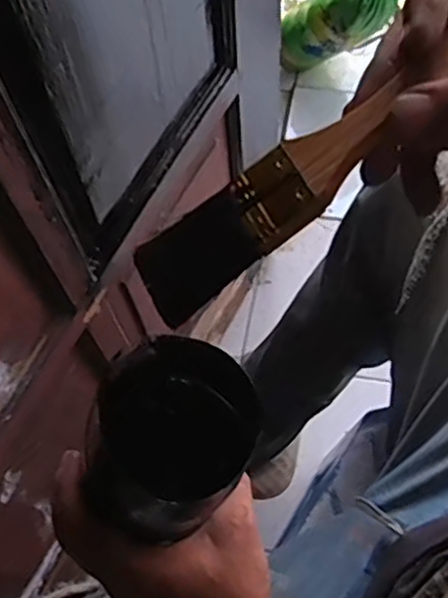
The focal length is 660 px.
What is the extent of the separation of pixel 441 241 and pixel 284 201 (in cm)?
31.9

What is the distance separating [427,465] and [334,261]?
0.211 metres

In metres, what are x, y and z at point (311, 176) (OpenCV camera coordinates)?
(0.030, -0.041, 0.234)

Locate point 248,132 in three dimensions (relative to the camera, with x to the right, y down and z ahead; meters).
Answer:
(0.031, -0.197, 0.823)

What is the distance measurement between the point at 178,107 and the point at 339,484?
1.251 ft

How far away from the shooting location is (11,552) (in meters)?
0.644

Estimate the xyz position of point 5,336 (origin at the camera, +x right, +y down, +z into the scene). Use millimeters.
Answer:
(-170, 32, 523)

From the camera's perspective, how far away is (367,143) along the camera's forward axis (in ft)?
0.738

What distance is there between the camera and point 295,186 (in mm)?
236

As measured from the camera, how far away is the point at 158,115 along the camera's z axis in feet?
2.060

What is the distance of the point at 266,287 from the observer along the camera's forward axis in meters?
1.153

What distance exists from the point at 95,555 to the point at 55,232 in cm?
26.2

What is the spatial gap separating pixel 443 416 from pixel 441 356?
0.047 meters

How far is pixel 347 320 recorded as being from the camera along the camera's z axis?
625mm

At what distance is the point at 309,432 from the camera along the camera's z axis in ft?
4.171

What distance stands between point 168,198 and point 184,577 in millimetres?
463

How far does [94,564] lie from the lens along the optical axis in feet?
1.140

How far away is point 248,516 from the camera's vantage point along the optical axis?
357 millimetres
